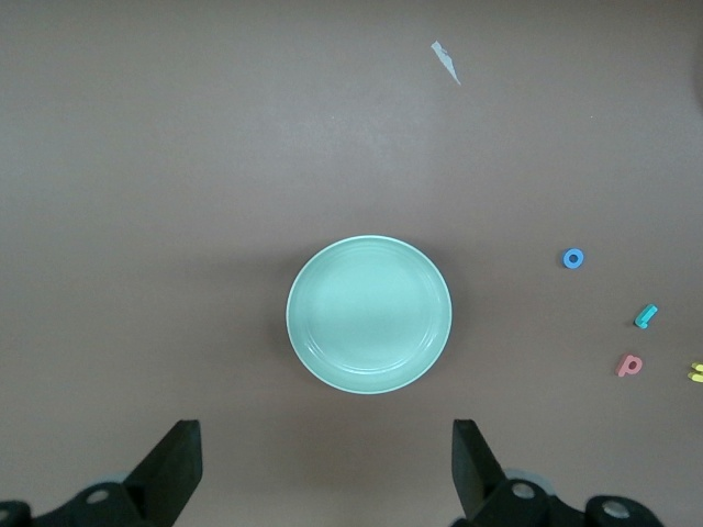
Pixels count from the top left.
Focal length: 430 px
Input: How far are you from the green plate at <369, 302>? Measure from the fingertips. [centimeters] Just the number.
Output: 36.7
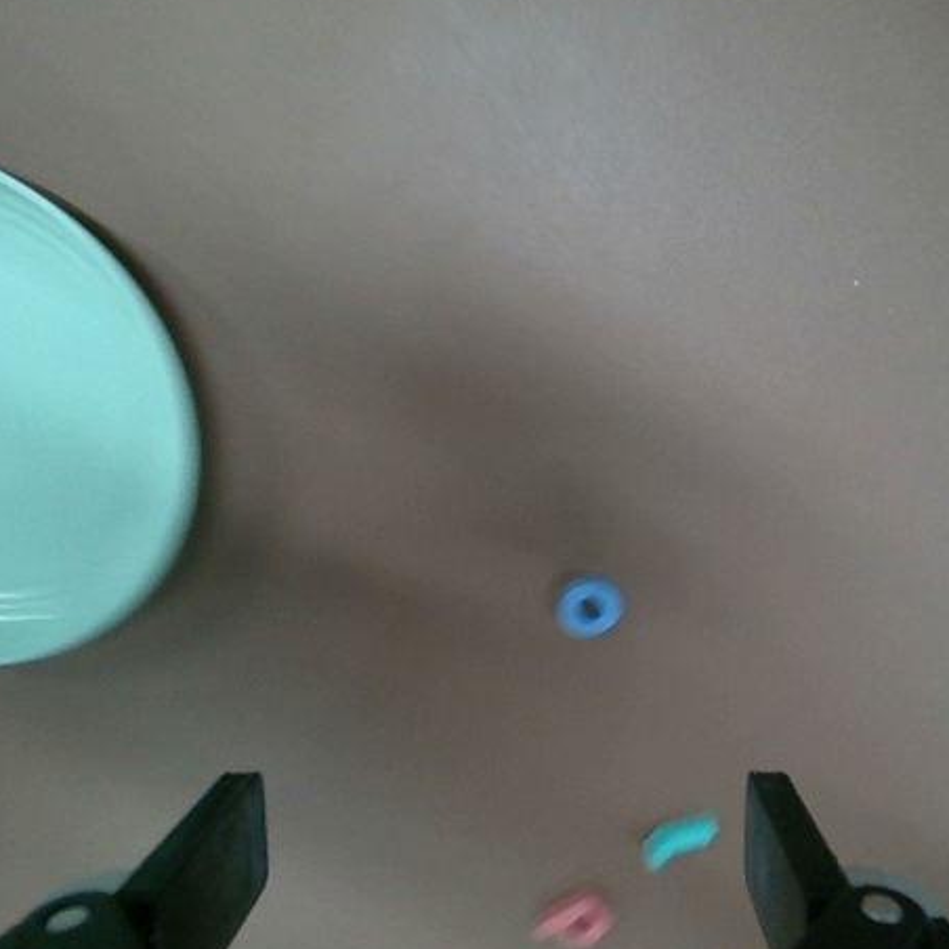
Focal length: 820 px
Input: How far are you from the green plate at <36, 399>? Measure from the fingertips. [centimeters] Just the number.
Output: 26.8
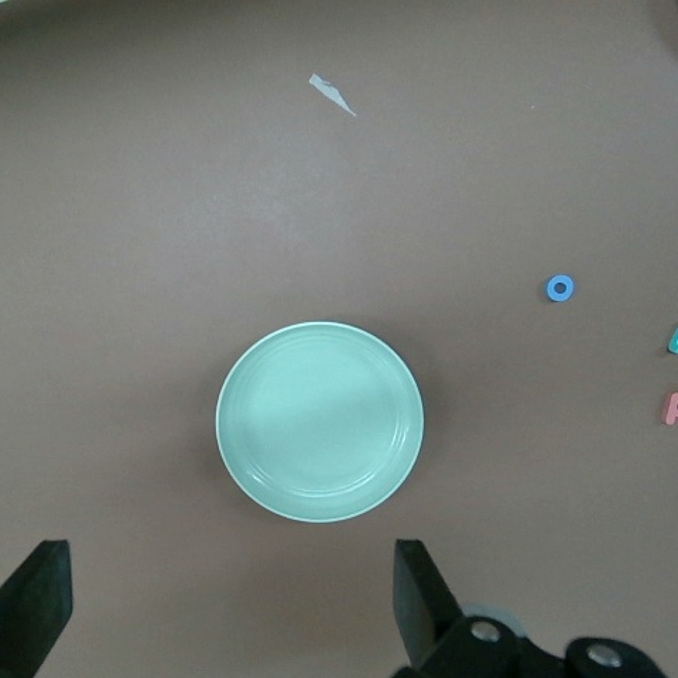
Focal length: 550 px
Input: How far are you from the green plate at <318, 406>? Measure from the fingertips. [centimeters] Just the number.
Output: 38.3
